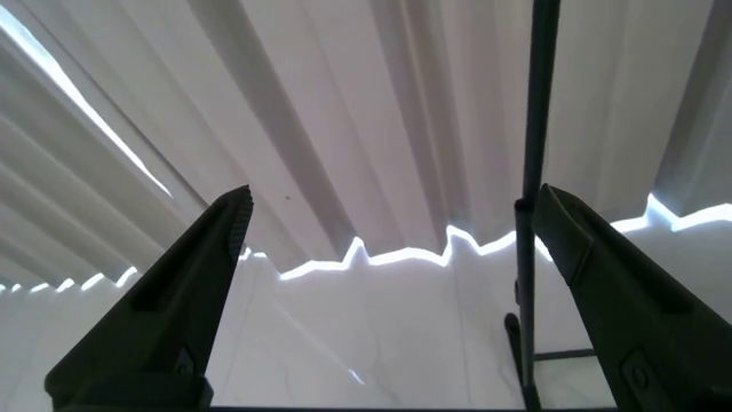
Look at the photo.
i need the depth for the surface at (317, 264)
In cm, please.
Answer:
About 131.6 centimeters
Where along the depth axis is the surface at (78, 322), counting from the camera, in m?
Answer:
About 1.463 meters
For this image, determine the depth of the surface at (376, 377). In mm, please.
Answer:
About 1046 millimeters
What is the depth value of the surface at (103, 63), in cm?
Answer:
About 80.8 centimeters
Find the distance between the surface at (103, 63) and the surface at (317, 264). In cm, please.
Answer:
About 83.5 centimeters
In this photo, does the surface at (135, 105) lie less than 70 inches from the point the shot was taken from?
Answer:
Yes
